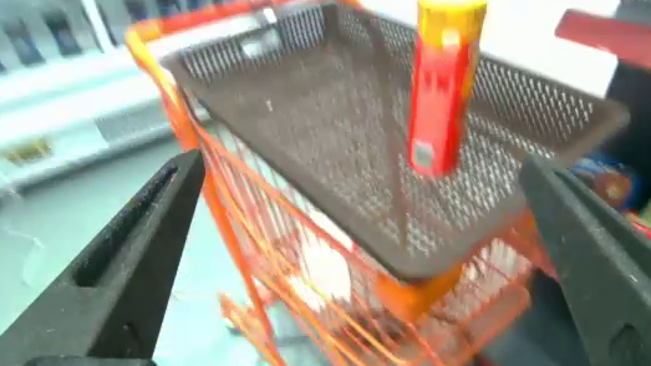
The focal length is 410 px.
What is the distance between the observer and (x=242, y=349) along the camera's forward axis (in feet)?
3.484

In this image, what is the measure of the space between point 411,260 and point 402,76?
16.12 inches

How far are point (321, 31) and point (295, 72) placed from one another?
10.7 centimetres

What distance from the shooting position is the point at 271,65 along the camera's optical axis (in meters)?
0.718

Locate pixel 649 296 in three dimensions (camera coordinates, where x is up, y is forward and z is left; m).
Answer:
(-0.021, 0.072, -0.059)

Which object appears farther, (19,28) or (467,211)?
(19,28)

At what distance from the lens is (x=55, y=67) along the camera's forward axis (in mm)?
1378

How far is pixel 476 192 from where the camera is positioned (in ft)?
1.546

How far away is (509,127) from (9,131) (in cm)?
148.9

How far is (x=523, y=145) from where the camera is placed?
52.2 centimetres

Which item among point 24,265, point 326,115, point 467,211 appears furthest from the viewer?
point 24,265

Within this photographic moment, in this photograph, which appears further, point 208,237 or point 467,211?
point 208,237

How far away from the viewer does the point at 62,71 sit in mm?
1358

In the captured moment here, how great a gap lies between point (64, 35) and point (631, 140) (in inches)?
63.58

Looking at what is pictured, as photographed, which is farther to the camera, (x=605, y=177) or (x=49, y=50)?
(x=49, y=50)

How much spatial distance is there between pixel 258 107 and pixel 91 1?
1040 mm

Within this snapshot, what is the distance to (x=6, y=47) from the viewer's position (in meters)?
1.305

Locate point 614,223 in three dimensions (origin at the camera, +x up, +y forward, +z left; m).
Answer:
(-0.009, 0.089, -0.065)

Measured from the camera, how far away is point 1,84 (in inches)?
52.03

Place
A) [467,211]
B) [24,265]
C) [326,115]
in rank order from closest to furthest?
[467,211] → [326,115] → [24,265]

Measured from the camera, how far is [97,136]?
1.516 metres

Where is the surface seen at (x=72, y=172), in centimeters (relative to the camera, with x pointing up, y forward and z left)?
(4.0, 158.7, 99.1)

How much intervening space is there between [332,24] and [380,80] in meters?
0.164
